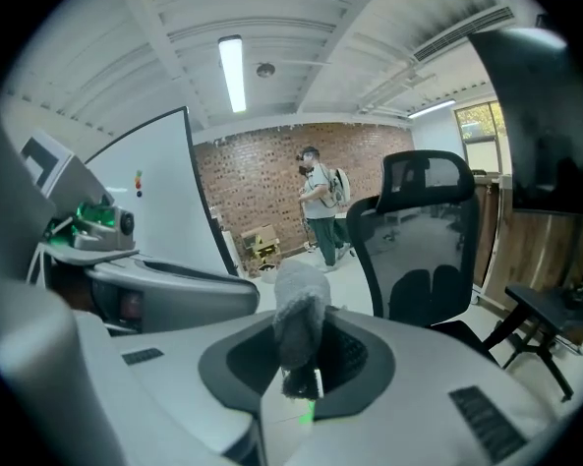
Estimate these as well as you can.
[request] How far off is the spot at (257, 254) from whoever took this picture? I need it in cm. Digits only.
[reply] 239.5
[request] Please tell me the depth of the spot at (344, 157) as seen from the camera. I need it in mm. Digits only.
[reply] 2897
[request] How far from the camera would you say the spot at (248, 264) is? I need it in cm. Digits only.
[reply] 245.8
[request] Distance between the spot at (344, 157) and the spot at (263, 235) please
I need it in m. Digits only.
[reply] 2.361
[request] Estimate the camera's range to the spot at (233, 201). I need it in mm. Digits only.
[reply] 2512
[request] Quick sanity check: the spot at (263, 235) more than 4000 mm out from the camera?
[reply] no
